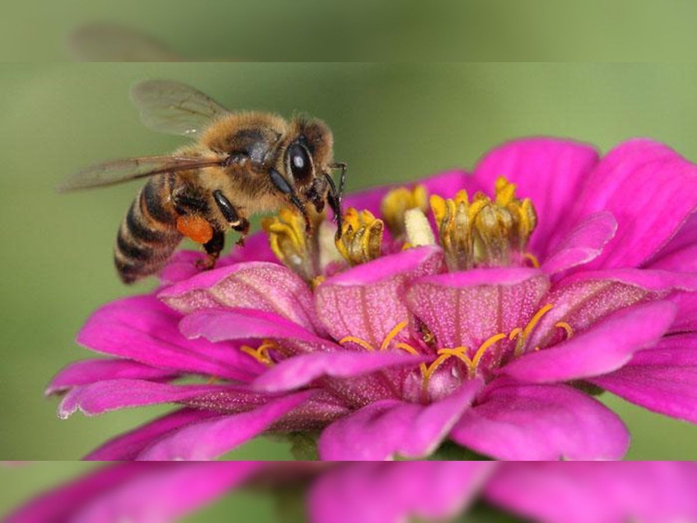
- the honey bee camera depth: 9.2 centimetres
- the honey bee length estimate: 1.4 centimetres
